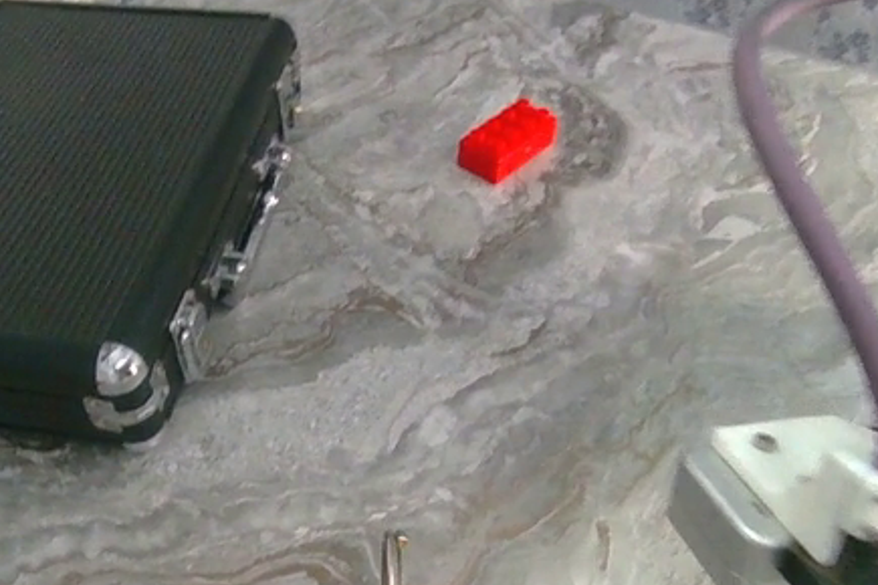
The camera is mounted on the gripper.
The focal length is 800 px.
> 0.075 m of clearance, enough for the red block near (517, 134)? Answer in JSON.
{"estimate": true}
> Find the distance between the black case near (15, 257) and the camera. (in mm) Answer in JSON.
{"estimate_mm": 352}
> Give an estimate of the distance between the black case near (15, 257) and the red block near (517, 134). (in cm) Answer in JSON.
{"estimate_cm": 30.5}
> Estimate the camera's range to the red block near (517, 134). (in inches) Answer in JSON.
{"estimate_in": 19.5}
